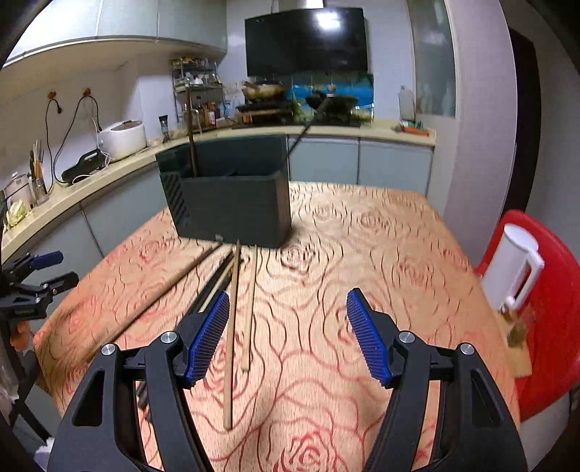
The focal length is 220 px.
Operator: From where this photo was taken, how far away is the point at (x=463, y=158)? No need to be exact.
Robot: 62 centimeters.
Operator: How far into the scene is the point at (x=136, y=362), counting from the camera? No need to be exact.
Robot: 6 centimeters.
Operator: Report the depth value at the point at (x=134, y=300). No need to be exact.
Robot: 25 centimeters.
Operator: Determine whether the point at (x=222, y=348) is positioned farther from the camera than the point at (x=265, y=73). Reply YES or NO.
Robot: NO.
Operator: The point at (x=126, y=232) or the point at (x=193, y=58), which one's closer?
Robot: The point at (x=126, y=232).
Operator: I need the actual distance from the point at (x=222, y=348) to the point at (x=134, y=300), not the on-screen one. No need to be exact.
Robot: 16 centimeters.
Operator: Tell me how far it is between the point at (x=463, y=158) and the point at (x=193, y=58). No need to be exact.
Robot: 173 centimeters.
